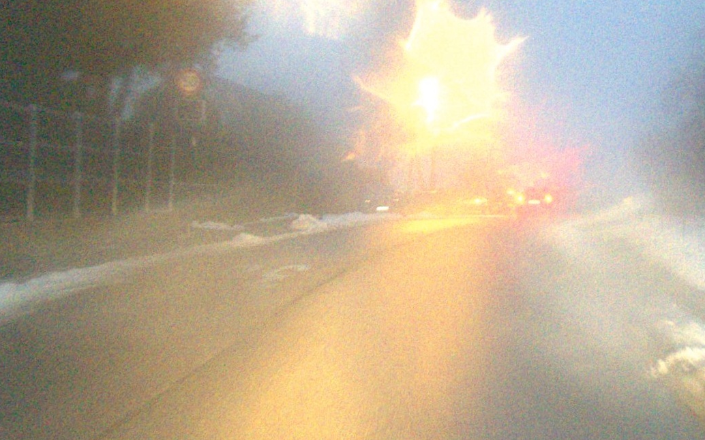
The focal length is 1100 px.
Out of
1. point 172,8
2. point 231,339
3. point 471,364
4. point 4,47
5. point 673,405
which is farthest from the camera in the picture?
point 172,8

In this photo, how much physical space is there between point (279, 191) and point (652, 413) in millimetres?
35885

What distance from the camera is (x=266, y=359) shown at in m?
9.12

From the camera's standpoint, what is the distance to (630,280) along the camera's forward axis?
1383 centimetres

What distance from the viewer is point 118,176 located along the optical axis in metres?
22.6

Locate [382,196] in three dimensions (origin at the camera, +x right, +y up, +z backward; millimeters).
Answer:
(1405, 1017, -50392)

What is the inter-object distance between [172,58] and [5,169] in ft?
28.7

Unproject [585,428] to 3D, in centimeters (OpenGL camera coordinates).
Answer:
(140, -120, -658)

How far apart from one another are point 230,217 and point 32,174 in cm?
1400

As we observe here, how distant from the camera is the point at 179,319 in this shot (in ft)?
37.9

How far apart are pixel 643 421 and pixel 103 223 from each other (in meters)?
16.1

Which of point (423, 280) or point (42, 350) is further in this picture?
point (423, 280)

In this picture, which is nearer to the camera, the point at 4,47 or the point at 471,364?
the point at 471,364

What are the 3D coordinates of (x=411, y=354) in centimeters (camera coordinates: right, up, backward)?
(50, -107, -925)

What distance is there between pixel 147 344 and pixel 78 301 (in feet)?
10.9

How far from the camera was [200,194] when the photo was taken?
1260 inches

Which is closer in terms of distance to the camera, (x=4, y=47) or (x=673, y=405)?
(x=673, y=405)

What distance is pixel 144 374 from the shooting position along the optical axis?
8411 millimetres

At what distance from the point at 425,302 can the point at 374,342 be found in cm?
290

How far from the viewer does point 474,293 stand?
13.6 m

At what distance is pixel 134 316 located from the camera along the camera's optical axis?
1173 centimetres

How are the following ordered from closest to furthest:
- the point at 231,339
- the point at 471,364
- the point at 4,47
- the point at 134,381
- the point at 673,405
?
the point at 673,405
the point at 134,381
the point at 471,364
the point at 231,339
the point at 4,47

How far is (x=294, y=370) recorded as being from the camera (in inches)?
339
